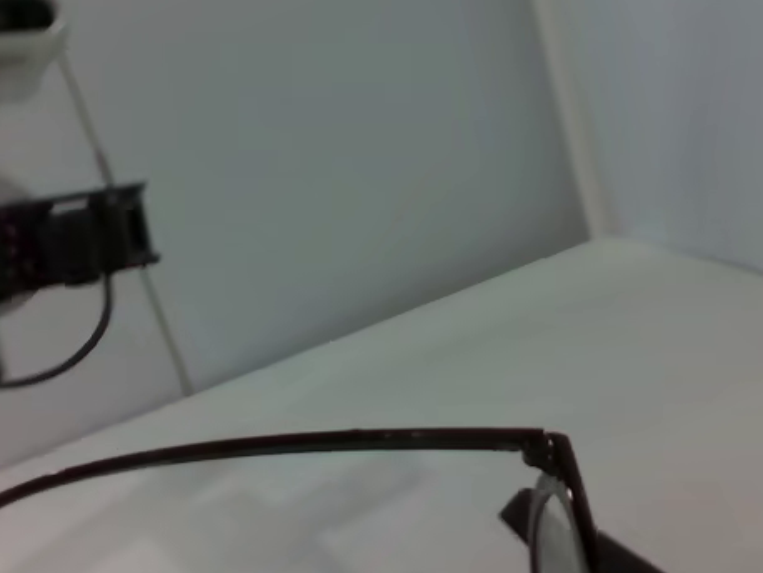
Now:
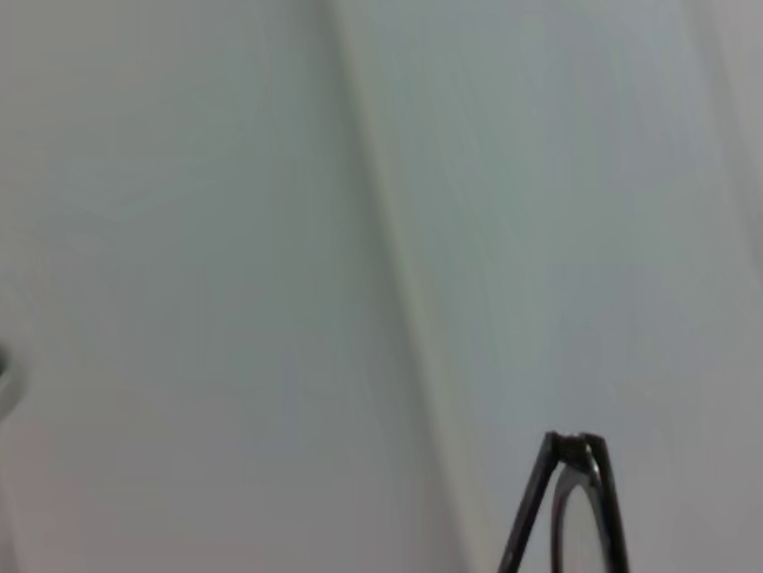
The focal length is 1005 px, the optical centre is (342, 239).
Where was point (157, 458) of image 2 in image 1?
[212, 102]
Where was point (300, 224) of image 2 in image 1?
out of view
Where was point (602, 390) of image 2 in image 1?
[692, 16]
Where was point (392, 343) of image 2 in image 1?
out of view
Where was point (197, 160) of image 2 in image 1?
out of view
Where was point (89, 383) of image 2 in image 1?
[134, 23]
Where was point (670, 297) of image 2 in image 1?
out of view
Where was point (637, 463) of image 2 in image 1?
[723, 94]
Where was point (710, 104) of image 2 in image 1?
out of view
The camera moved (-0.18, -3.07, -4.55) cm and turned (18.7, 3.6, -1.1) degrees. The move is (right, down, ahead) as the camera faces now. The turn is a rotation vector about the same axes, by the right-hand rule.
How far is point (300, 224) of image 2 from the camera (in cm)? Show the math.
Same point in image 1: out of view, so can't triangulate
Depth ≈ 88.4 cm
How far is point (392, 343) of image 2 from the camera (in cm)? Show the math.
Same point in image 1: out of view, so can't triangulate
Depth ≈ 91.4 cm
